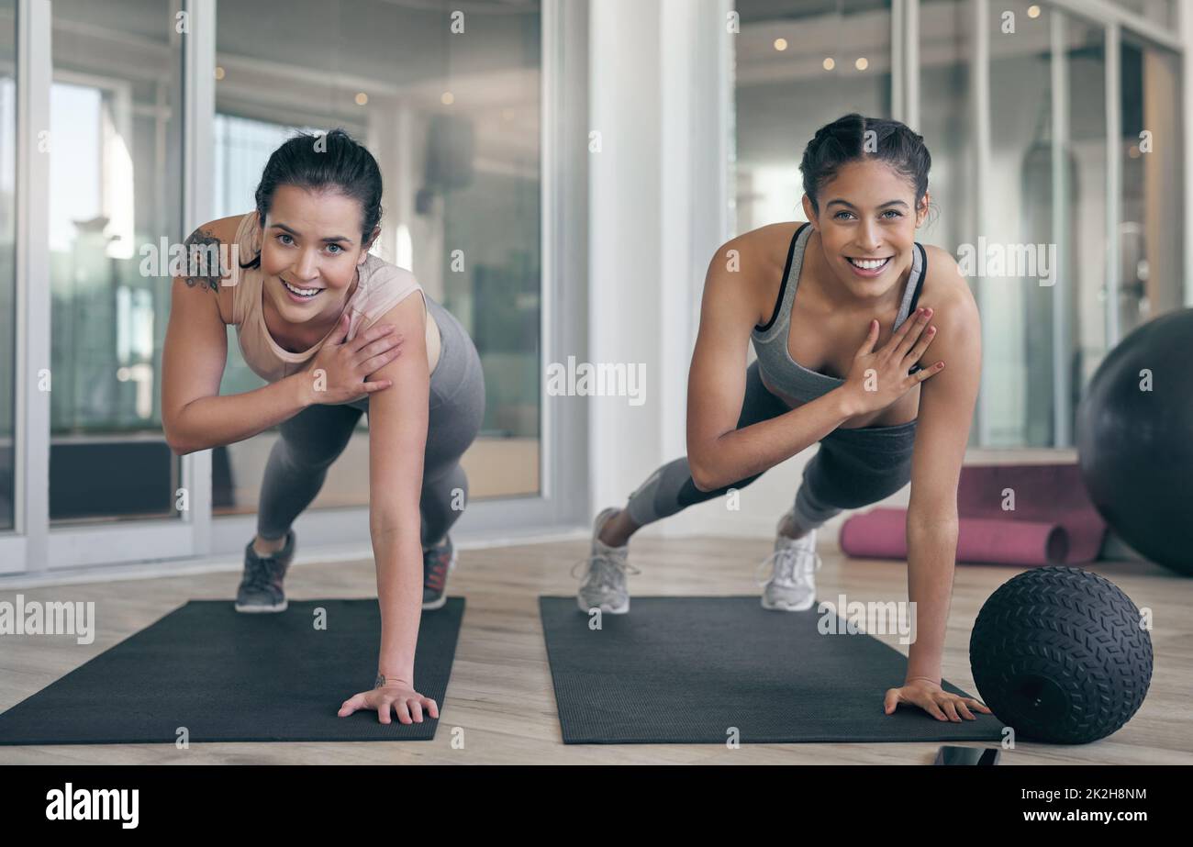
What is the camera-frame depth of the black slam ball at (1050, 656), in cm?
152.1
